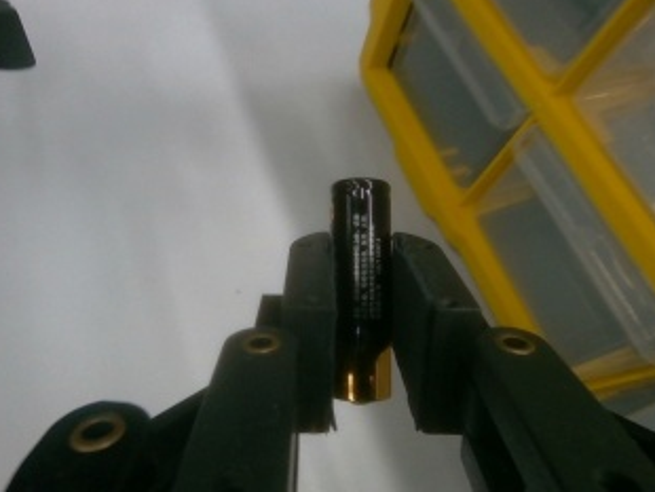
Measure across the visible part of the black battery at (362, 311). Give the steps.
Actual size ~ 4.3 cm
Edges: (362, 178), (362, 402)
Apparent size = 402 - 178 = 224 px
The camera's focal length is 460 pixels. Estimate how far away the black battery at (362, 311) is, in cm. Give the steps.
Distance = focal length * actual size / apparent size = 460 * 4.3 / 224 = 8.8 cm
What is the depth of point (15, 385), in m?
0.221
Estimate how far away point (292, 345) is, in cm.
6.8
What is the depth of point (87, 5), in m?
0.339
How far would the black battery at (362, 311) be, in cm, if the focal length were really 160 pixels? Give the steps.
Distance = focal length * actual size / apparent size = 160 * 4.3 / 224 = 3.1 cm
